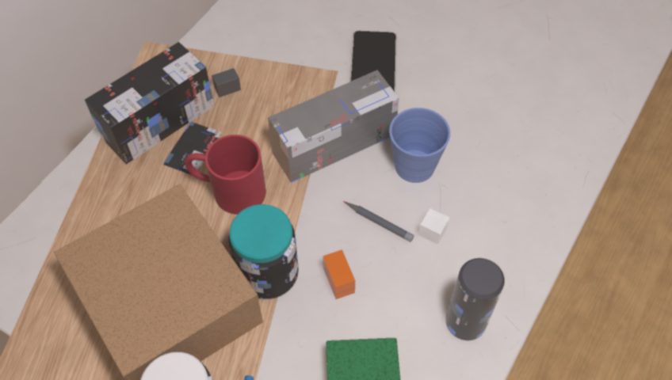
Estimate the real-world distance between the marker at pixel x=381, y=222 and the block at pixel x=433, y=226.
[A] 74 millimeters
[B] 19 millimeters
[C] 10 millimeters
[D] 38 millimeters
[A] 74 millimeters
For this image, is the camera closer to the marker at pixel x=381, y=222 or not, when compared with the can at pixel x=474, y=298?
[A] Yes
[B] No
[B] No
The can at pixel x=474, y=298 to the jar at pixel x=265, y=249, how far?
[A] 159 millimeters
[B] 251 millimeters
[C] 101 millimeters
[B] 251 millimeters
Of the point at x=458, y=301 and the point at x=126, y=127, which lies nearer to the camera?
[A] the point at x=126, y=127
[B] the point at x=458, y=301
[B] the point at x=458, y=301
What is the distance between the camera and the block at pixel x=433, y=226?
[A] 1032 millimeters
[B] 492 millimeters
[A] 1032 millimeters
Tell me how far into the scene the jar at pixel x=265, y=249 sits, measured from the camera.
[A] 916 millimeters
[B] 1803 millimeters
[A] 916 millimeters
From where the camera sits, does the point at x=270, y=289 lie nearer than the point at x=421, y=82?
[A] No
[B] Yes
[B] Yes
